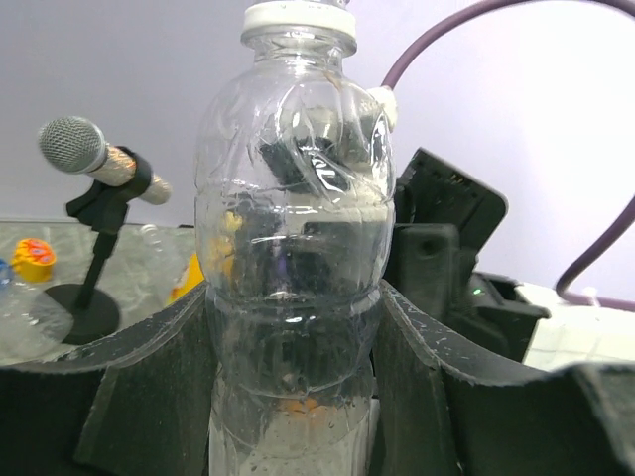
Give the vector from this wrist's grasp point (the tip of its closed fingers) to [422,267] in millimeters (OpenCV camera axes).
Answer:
(53, -6, 23)

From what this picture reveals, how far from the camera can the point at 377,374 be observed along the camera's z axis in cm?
12.5

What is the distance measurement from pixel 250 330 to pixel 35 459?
51 millimetres

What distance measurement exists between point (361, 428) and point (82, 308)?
52.4cm

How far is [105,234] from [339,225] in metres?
0.463

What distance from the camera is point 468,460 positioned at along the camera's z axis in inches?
2.39

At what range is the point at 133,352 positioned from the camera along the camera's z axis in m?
0.078

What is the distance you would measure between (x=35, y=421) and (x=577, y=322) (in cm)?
30.7

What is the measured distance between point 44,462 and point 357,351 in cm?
7.5

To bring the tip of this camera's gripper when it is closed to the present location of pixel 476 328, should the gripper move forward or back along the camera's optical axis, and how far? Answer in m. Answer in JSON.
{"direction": "forward", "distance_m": 0.100}

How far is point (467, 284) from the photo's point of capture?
0.907ft

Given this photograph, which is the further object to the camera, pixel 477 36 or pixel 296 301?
pixel 477 36

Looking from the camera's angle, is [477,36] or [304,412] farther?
[477,36]

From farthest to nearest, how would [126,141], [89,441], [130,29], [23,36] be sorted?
[126,141], [130,29], [23,36], [89,441]

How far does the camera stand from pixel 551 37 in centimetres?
62.5

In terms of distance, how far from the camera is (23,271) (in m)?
0.535

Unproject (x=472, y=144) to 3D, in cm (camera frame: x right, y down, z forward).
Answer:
(27.7, -17.0, 68.5)

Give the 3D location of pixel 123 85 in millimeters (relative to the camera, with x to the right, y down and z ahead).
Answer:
(-311, -250, 621)

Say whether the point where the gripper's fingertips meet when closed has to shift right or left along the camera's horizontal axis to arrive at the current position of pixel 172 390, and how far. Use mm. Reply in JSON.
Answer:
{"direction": "left", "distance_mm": 28}

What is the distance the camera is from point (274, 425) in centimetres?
10.4

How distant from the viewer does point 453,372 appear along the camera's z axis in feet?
0.208

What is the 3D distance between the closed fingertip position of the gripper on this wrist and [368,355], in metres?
0.042

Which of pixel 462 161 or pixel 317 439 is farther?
pixel 462 161

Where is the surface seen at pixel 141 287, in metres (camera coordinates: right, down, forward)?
(-0.296, 0.079, 0.655)

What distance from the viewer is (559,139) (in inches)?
25.59

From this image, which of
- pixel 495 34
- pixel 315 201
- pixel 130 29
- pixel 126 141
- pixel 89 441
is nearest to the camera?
pixel 89 441

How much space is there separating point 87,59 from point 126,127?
12.7 centimetres
